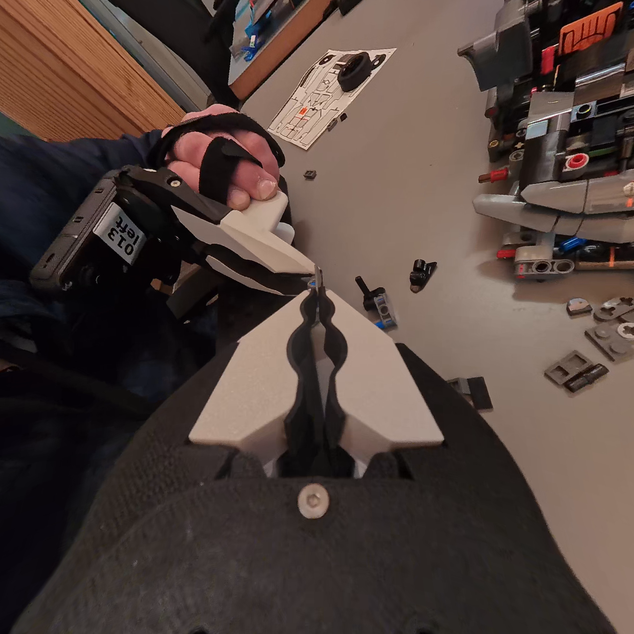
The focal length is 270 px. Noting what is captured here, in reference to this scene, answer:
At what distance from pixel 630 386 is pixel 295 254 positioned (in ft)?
0.55

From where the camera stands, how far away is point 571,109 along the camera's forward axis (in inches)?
4.70

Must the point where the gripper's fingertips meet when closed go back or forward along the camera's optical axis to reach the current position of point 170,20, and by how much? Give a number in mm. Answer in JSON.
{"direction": "forward", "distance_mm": 813}

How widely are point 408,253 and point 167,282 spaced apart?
25.8 centimetres

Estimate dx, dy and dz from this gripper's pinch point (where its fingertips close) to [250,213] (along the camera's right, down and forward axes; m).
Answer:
(-0.045, -0.055, 0.026)

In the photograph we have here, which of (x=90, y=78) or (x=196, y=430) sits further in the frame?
(x=90, y=78)

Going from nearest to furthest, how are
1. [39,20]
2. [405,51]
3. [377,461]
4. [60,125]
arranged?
[377,461] → [405,51] → [39,20] → [60,125]

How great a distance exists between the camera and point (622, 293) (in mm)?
124

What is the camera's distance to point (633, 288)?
0.12m

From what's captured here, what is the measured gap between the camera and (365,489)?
0.167 feet

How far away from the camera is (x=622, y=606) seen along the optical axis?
9.3cm

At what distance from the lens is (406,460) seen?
0.06 metres

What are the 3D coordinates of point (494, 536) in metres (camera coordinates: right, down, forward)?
(0.030, 0.037, 0.045)

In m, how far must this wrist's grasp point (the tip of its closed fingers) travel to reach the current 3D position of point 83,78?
0.59

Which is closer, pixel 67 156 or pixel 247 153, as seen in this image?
pixel 247 153

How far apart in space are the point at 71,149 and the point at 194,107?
4.73 m

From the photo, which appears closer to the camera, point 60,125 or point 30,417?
point 30,417

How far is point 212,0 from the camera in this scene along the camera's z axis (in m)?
4.05

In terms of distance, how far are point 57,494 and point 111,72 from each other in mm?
636

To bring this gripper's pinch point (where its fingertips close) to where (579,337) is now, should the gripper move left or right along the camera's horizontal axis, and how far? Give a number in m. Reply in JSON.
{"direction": "right", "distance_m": 0.125}

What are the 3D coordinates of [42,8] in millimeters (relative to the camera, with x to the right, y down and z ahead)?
(-404, -455, 392)

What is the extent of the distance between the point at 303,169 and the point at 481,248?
0.24 m

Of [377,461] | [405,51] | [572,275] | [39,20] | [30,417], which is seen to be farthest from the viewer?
[39,20]

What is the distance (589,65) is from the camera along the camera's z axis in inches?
5.07

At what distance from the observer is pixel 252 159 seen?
17.0 cm

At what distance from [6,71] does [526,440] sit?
77.4 centimetres

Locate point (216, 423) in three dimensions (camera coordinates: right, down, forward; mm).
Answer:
(-26, 27, 67)
